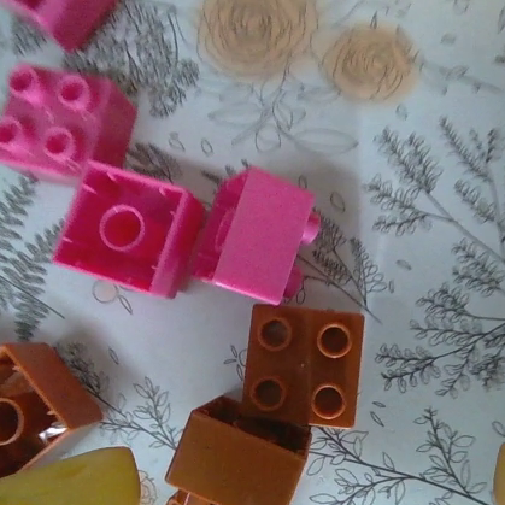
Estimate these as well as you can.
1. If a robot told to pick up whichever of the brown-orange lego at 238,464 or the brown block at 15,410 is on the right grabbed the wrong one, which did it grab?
the brown block
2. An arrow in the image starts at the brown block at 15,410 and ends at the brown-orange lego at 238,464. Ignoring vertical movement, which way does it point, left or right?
right
